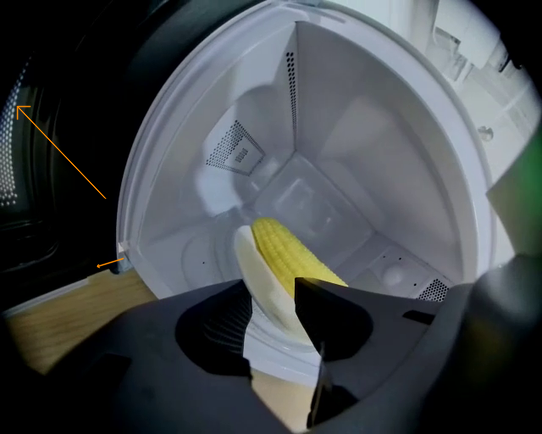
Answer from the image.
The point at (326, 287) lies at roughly 6.8 centimeters from the camera.
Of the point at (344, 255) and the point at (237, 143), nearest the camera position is the point at (237, 143).
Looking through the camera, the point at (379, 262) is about 21.8 centimeters away.
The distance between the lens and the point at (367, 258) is 25.4 centimeters.
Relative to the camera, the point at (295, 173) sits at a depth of 29.3 centimeters.
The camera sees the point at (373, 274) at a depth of 21.3 centimeters.
